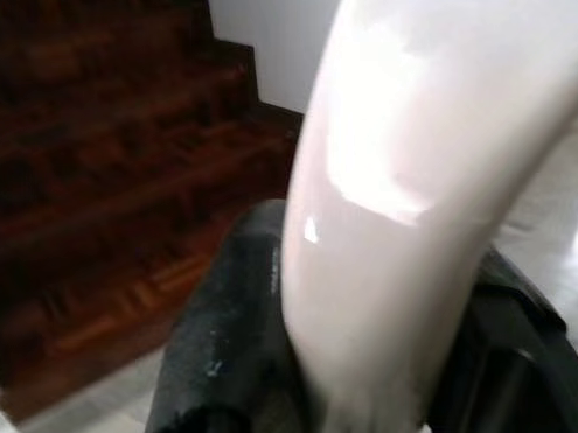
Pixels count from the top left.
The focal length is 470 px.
Tell me how far into the scene the point at [420, 89] sits, measured from the camera.

0.071 m

Is the distance from the camera to the point at [440, 91] greater than the distance to the point at [93, 371]? Answer yes or no.

no

For this image, determine the depth of the point at [480, 78].

0.067 m

The point at [391, 277] is how far from the camera?

0.076 m

Using depth, how far is the point at [461, 222] from the point at [93, 371]?

0.953 m

